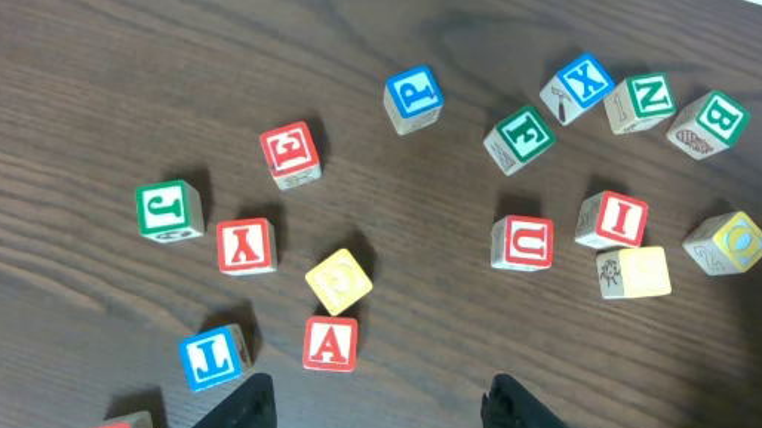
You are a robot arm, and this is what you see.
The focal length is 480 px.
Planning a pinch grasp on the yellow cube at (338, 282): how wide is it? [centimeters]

3.0 centimeters or so.

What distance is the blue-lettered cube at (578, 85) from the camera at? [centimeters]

31.4 centimeters from the camera.

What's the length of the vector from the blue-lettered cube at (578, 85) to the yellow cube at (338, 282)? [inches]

My estimate is 7.9 inches.

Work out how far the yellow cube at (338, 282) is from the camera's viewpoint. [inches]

Looks like 11.2 inches.

